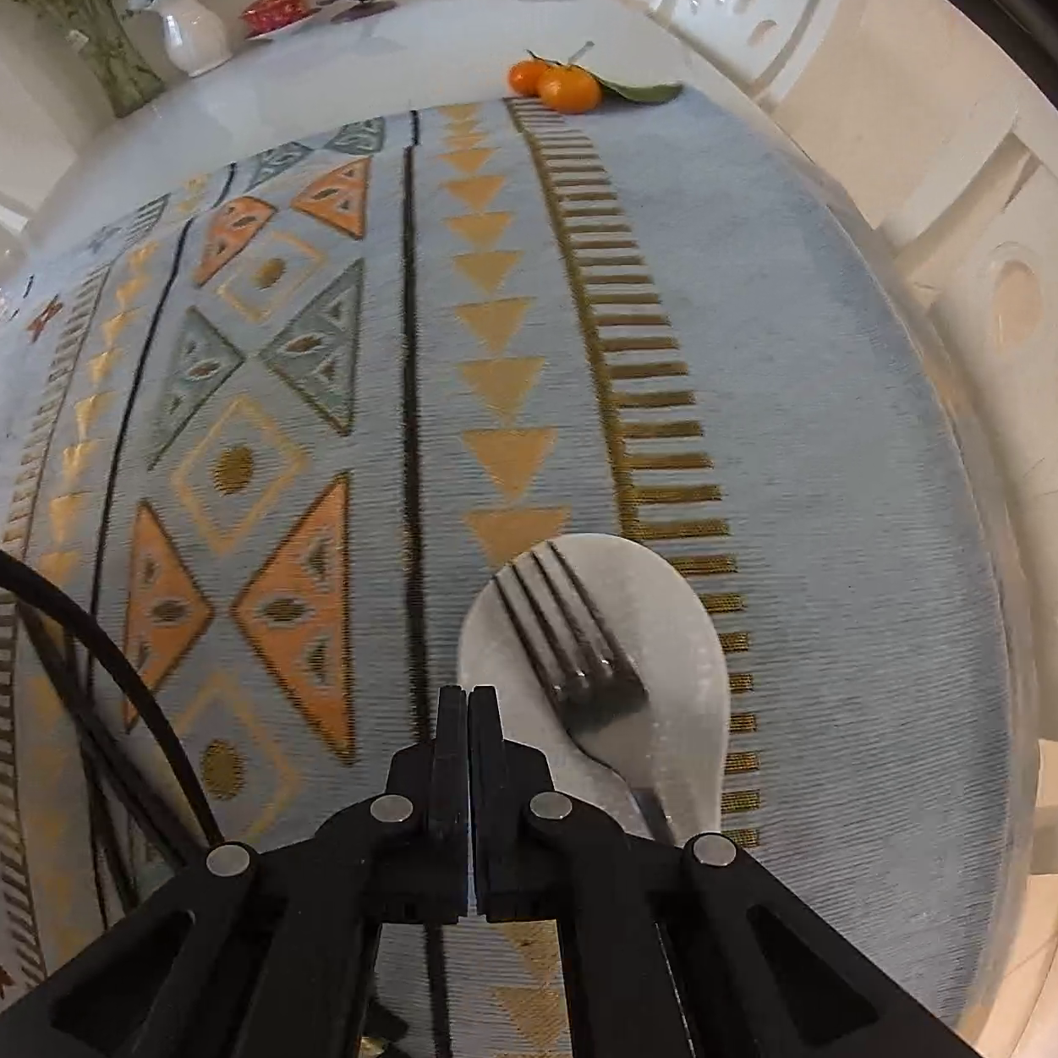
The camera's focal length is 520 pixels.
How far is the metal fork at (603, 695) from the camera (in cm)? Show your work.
True span ≈ 2.3 cm
Edges: (561, 722), (638, 675)
Apparent span = √((638 − 561)² + (722 − 675)²) = 90 px
Depth = focal length × true span ÷ apparent span = 520 × 2.3 ÷ 90 = 13.3 cm
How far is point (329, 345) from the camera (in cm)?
17.7
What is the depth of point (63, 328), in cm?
22.9
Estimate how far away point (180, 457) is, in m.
0.18
